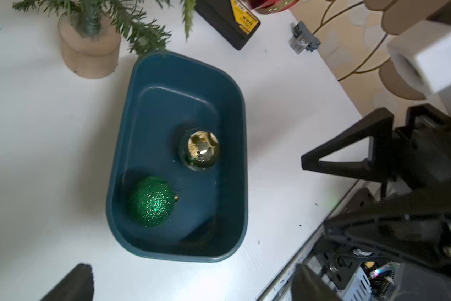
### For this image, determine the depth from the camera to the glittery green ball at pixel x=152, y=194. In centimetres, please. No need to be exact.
27 cm.

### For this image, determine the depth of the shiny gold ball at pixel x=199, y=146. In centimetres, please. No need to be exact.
32 cm.

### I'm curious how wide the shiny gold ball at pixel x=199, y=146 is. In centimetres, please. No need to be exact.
6 cm.

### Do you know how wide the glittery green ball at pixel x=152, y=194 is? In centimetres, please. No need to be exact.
5 cm.

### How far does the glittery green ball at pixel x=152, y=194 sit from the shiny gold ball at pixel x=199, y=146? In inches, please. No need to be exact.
4 in.

